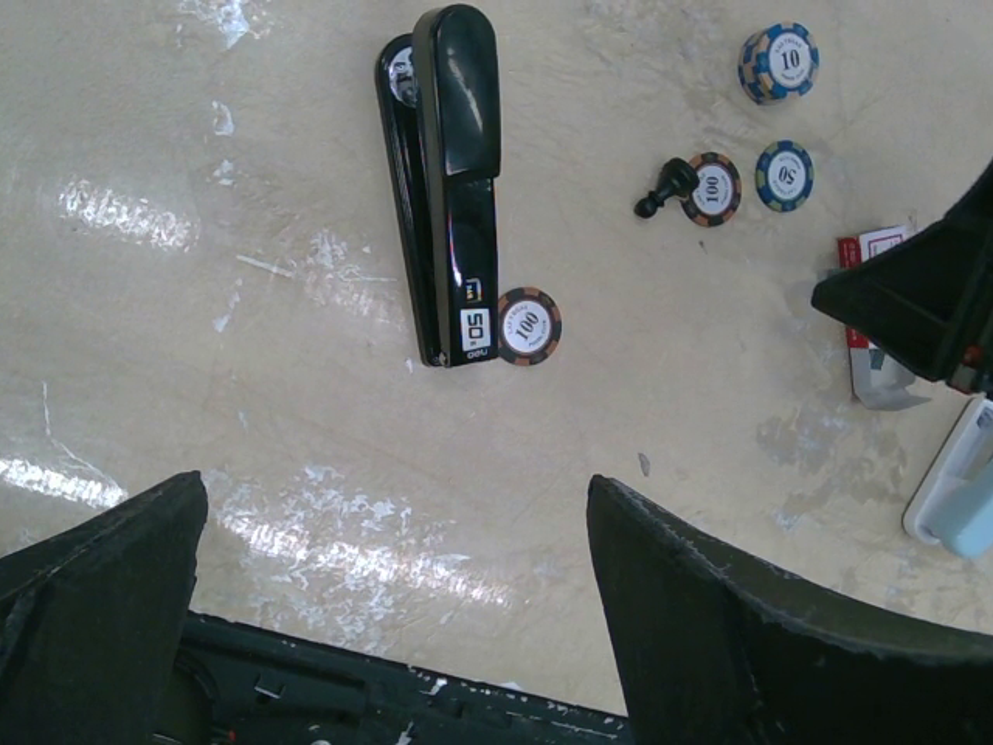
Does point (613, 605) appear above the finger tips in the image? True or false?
False
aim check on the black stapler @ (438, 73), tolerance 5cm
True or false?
True
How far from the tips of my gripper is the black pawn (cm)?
~26.6cm
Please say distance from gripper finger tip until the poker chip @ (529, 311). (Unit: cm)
~20.6cm
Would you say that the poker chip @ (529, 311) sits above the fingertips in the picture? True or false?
True
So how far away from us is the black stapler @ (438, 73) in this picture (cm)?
~24.6cm
